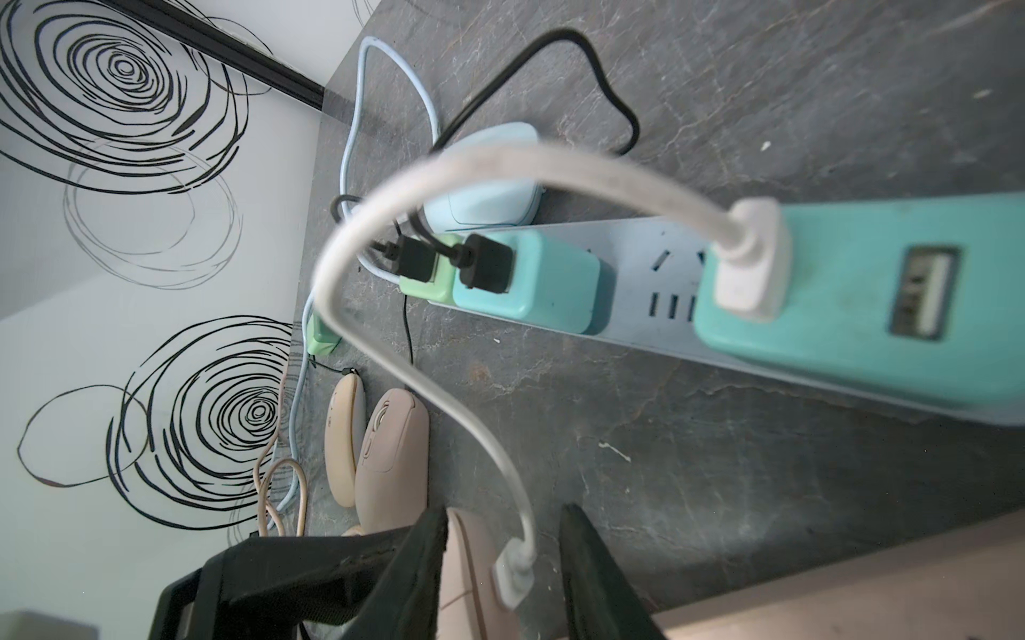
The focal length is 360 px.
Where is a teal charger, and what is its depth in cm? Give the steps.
Position in the image: (902, 318)
Endpoints: (859, 202), (859, 387)
Apparent size = 387 − 202 = 185 px
Actual size ≈ 2.6 cm
Depth = focal length × actual size ÷ apparent size = 360 × 2.6 ÷ 185 = 5.1 cm
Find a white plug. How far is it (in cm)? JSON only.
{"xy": [753, 272], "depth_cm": 4.7}
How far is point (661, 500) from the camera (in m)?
0.139
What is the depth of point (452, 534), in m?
0.109
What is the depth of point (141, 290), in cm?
51.6
